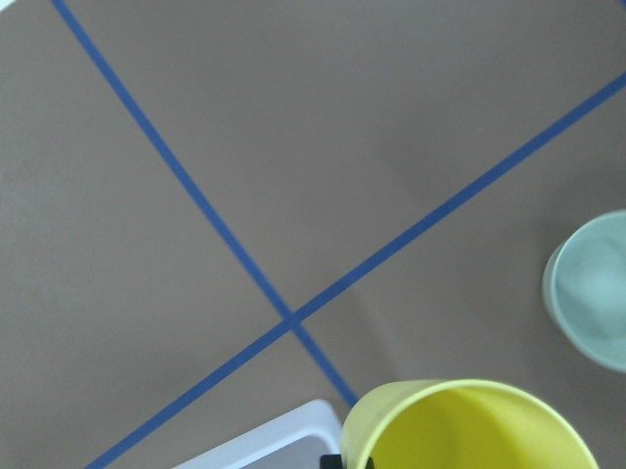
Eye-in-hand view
Measure how much further back the spot at pixel (298, 367) is relative to the spot at pixel (577, 445). Measure in millimeters. Roughly is fine.

203 mm.

Give me the range from the camera to the spot at pixel (106, 339). Measure in millimeters. Roughly is fine.

393 mm.

distance the spot at pixel (550, 378) and the spot at pixel (106, 339)
Measure in millimeters. Roughly is fine.

370 mm.

